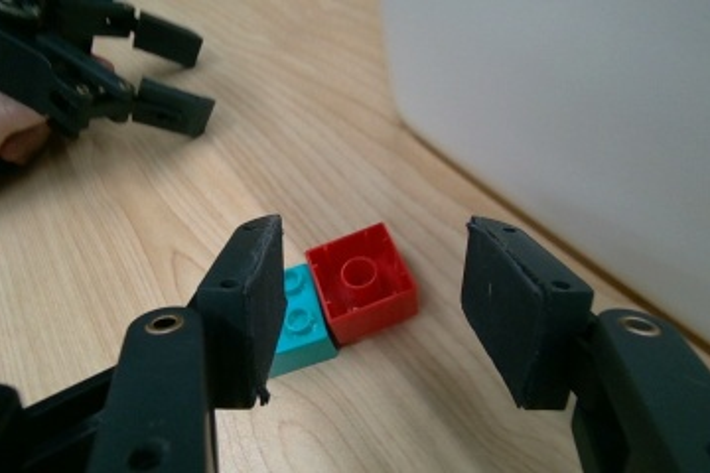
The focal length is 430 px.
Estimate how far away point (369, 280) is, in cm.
15.6
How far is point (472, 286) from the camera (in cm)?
9.9
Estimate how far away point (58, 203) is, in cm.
23.9
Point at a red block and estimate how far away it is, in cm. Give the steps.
Location: (365, 284)
Edges: (346, 237), (380, 328)
Span in the image = √((380 - 346)² + (328 - 237)²) = 97 px
True span ≈ 3.5 cm
Depth = focal length × true span / span in the image = 430 × 3.5 / 97 = 15.5 cm
